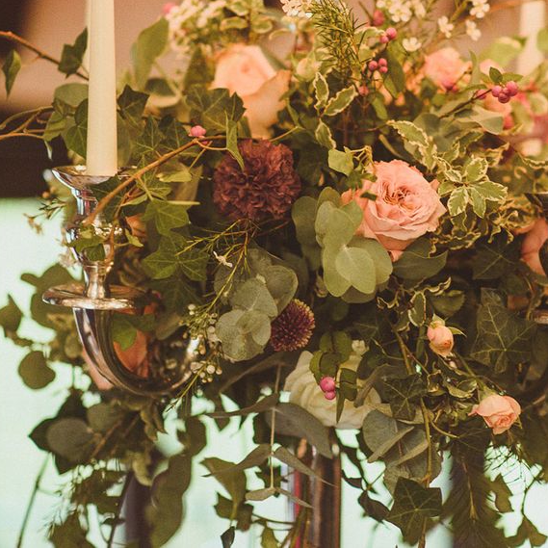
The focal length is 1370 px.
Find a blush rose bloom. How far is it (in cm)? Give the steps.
Position in the image: (397, 206)
Opposite edges: (392, 160), (401, 256)
Size in the image = √((401 − 392)² + (256 − 160)²) = 96 px
True size ≈ 7.1 cm
Depth = focal length × true size ÷ size in the image = 1370 × 7.1 ÷ 96 = 101.3 cm
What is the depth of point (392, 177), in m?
1.008
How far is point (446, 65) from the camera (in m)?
1.137
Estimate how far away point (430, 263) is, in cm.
101.7
